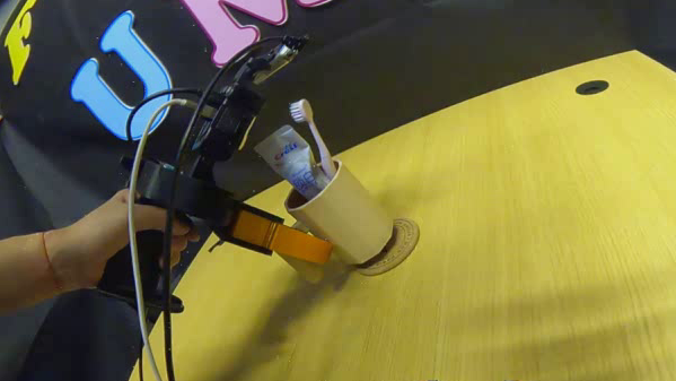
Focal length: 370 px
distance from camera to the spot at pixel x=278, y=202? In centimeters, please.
About 80.5 cm.
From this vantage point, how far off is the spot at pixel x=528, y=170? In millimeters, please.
About 368 mm.
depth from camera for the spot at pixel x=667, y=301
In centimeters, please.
About 14.9 cm.
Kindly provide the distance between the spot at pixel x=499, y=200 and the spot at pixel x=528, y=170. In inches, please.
About 2.3 in.
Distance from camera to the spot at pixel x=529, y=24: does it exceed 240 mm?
Yes.
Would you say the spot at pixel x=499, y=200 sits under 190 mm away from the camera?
No.
